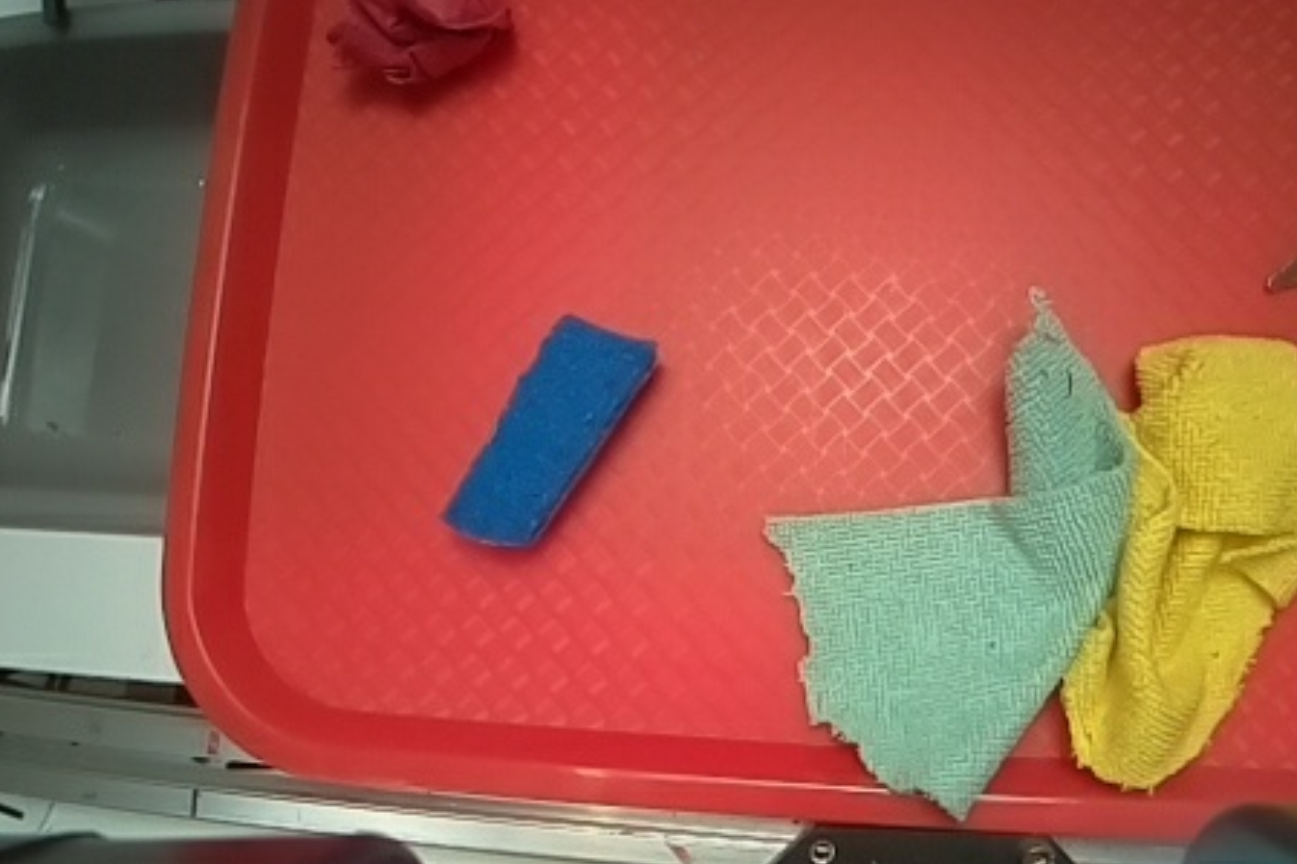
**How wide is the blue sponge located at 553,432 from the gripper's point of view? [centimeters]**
Roughly 2.9 cm.

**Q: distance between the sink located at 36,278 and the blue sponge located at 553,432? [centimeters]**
20.5 cm or so.

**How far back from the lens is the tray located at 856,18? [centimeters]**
Maybe 28.5 cm.

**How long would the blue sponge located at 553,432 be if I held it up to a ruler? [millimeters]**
around 69 mm

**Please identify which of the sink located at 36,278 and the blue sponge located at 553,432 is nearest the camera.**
The blue sponge is in front.

